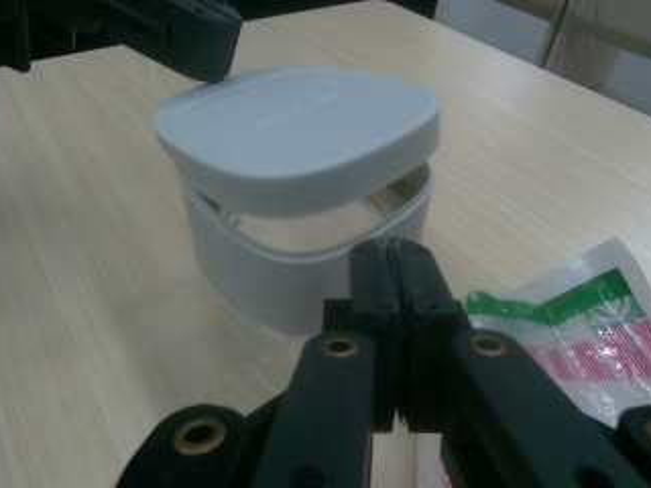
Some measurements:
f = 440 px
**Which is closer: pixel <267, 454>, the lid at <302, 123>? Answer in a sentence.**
Checking pixel <267, 454> against the lid at <302, 123>, the one with less depth is pixel <267, 454>.

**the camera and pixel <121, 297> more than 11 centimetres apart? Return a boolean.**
true

